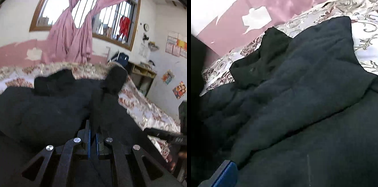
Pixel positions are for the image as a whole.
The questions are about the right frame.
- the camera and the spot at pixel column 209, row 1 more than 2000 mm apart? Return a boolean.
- false
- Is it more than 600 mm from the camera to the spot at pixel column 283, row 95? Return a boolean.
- false
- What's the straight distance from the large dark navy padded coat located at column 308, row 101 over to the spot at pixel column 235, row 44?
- About 1267 mm apart.
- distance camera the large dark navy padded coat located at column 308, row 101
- It's 221 mm away.
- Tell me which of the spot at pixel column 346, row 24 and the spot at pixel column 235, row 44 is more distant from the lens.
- The spot at pixel column 235, row 44.
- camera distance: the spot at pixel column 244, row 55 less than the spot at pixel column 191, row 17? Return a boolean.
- true
